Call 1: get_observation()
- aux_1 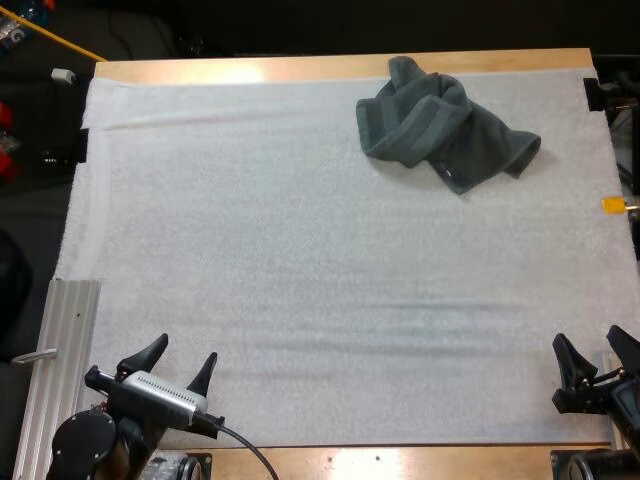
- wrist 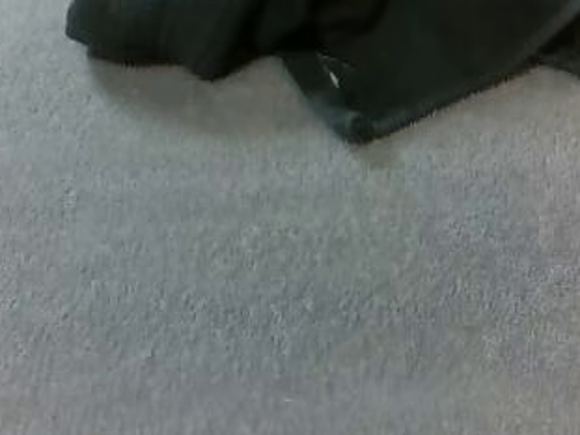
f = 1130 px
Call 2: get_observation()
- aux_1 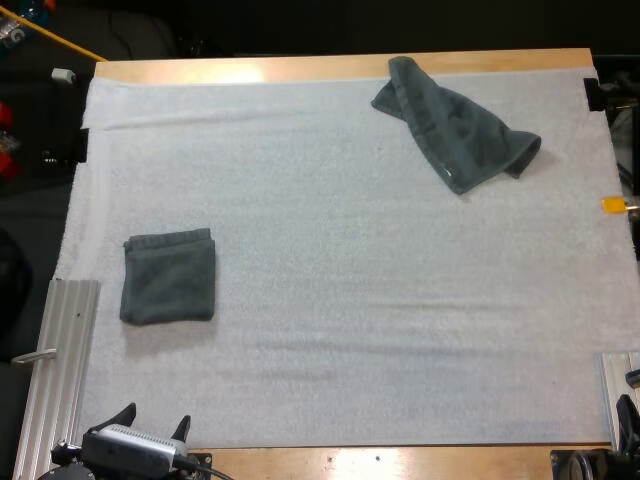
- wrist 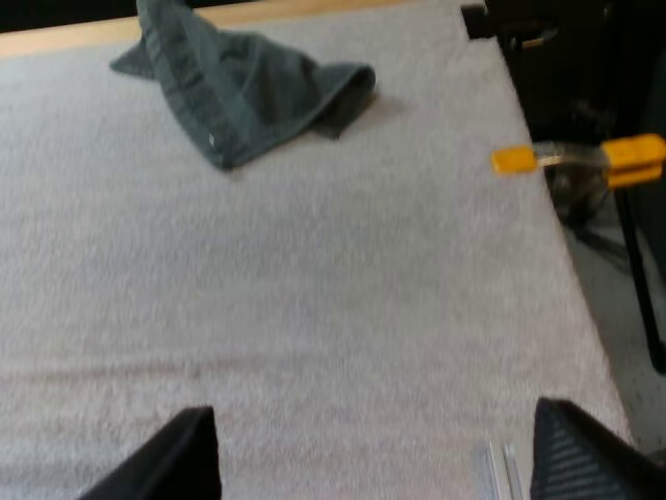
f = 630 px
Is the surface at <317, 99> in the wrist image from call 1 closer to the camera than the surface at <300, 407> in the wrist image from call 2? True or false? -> false
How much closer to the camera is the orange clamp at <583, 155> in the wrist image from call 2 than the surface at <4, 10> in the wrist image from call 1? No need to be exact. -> 14 centimeters
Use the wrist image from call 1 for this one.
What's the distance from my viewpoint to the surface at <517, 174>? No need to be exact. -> 49 centimeters
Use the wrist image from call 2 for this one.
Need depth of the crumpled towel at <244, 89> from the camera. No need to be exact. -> 64 centimeters
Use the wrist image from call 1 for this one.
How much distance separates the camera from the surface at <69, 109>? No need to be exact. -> 62 centimeters
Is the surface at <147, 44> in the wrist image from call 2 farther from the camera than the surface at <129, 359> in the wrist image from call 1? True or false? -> true
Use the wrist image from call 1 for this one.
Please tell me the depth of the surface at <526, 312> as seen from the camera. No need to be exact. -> 44 centimeters
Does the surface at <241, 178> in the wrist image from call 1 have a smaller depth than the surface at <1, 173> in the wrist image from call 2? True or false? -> true
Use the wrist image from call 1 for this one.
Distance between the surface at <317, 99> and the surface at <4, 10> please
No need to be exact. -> 26 centimeters
